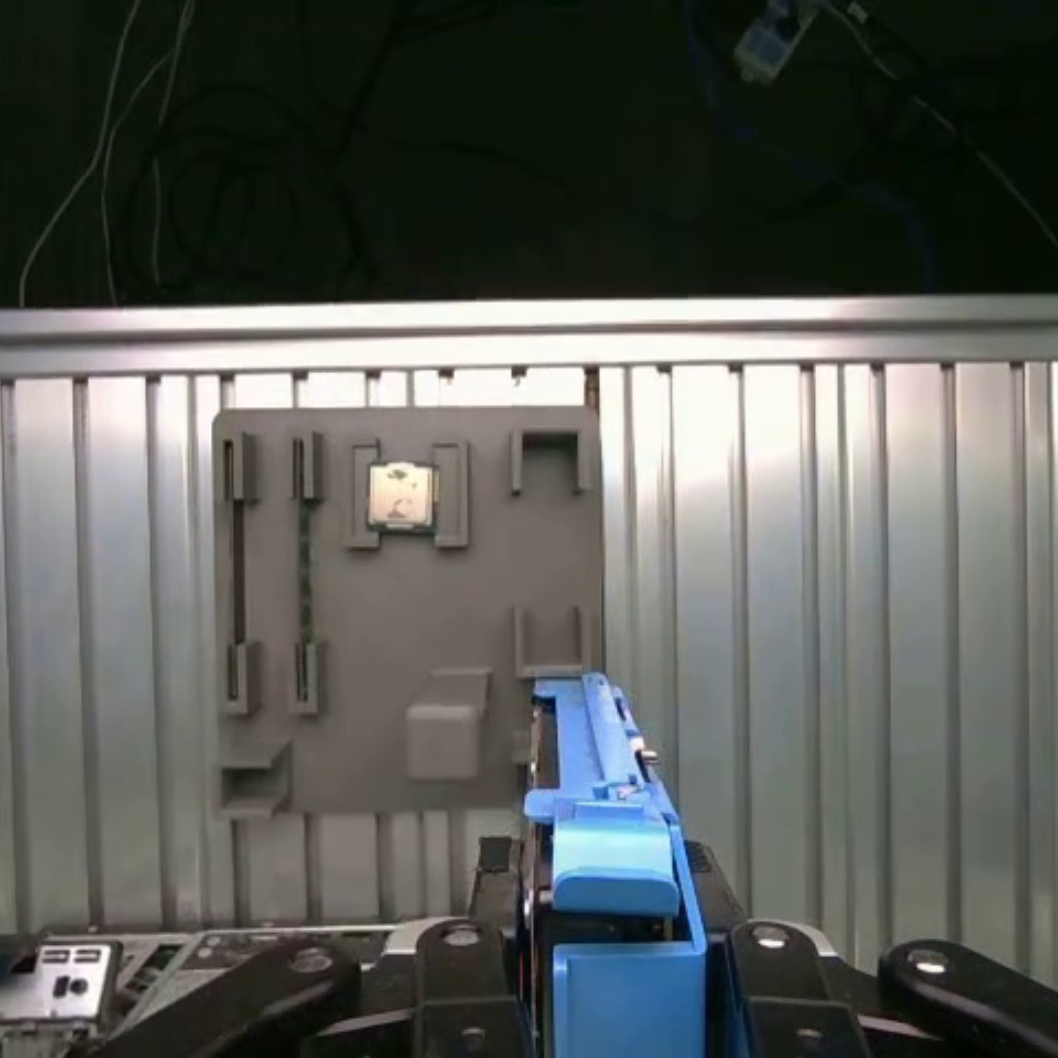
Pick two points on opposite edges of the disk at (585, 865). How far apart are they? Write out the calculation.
True size ≈ 2.7 cm
Opposite edges: (521, 865), (693, 865)
Size in the image = 693 - 521 = 172 px
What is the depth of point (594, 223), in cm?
130.9
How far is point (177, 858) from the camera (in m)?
0.475
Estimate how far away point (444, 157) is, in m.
1.296
